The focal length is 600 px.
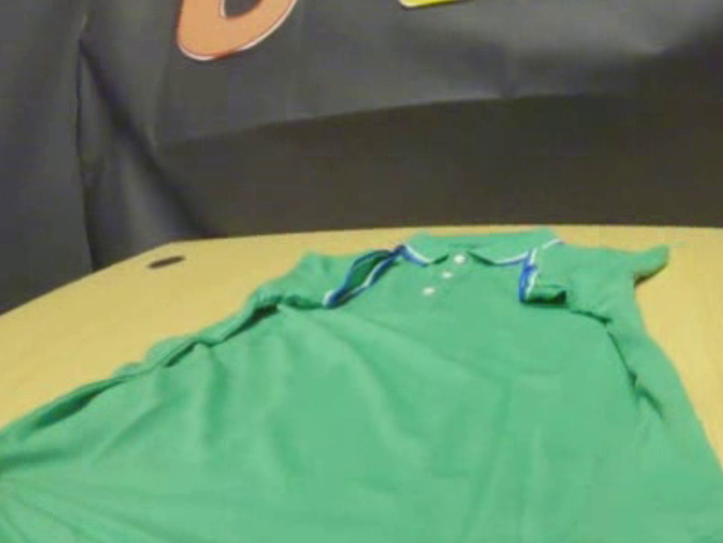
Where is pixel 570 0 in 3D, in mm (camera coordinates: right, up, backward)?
(218, 391, -624)

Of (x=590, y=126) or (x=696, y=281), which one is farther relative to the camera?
(x=590, y=126)

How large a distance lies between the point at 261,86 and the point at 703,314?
73.1 cm

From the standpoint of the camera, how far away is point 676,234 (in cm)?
60.3

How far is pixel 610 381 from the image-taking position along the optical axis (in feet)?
0.923

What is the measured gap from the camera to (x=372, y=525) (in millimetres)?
205

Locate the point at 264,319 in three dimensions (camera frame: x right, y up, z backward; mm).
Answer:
(-80, -41, -471)

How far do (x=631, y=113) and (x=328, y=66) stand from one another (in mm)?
421

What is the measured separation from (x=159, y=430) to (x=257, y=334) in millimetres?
142

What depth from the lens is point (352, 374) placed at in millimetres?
343

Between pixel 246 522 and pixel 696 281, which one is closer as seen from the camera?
pixel 246 522

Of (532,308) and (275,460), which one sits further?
(532,308)

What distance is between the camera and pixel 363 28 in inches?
29.96

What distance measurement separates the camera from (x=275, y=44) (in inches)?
32.79

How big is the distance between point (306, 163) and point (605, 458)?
0.707 meters

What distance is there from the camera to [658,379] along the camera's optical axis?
262mm

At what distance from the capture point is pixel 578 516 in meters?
0.183

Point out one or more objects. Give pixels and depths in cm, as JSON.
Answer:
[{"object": "shirt", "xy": [359, 476], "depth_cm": 24.2}]
